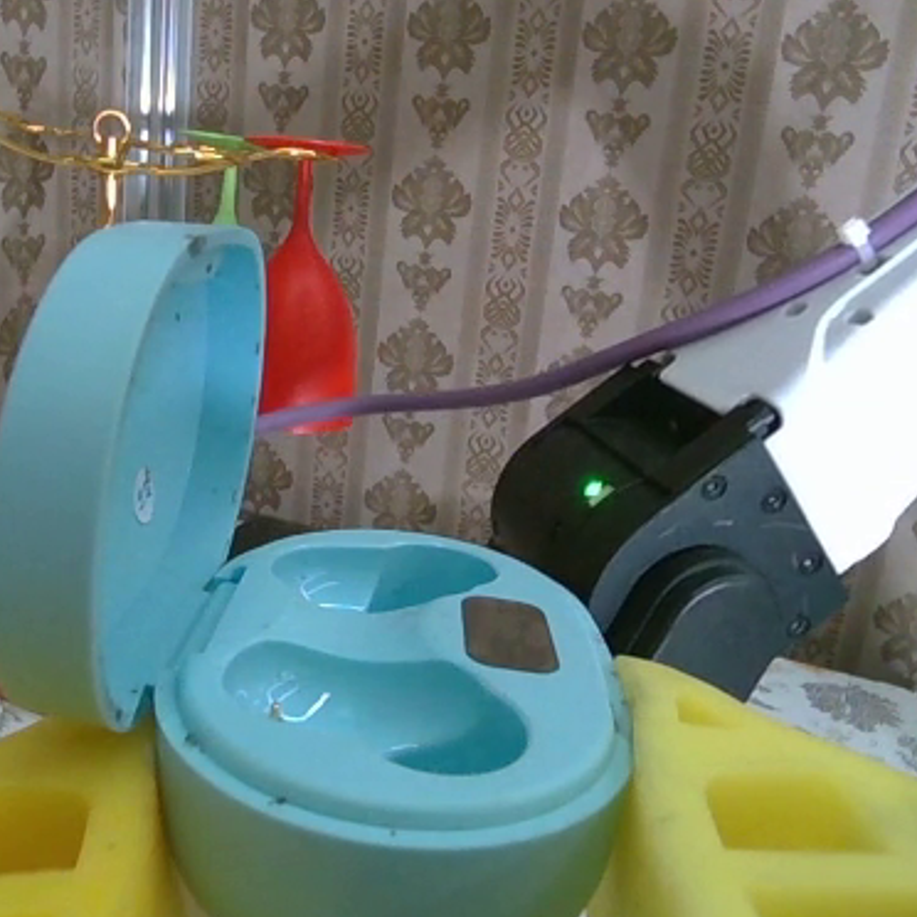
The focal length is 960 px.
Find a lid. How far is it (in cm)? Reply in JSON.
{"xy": [161, 449], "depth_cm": 8.7}
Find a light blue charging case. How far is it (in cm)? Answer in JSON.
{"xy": [390, 711], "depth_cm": 8.0}
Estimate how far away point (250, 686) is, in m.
0.079
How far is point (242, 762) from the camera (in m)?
0.067
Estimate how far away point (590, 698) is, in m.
0.077
